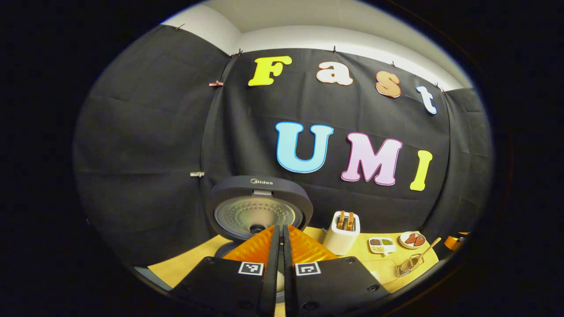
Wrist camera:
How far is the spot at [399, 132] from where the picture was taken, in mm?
Maybe 605 mm.
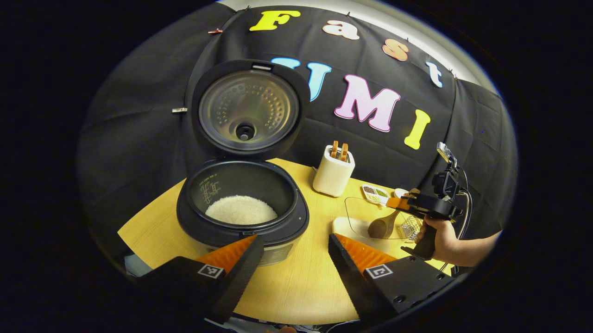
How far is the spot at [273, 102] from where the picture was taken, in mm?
Maybe 267 mm.
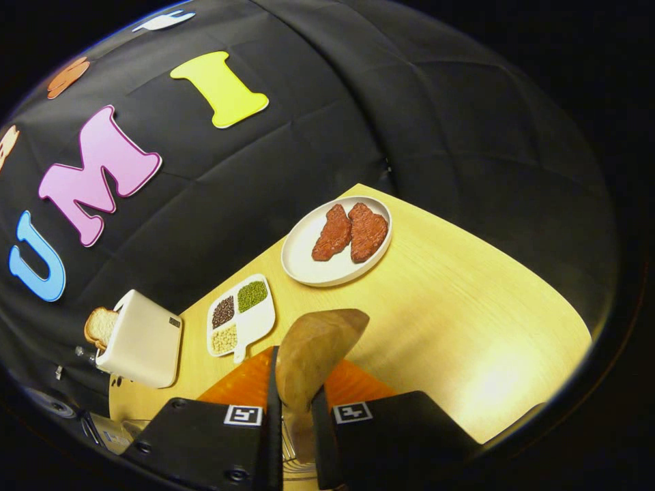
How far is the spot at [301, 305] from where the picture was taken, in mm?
Maybe 314 mm.
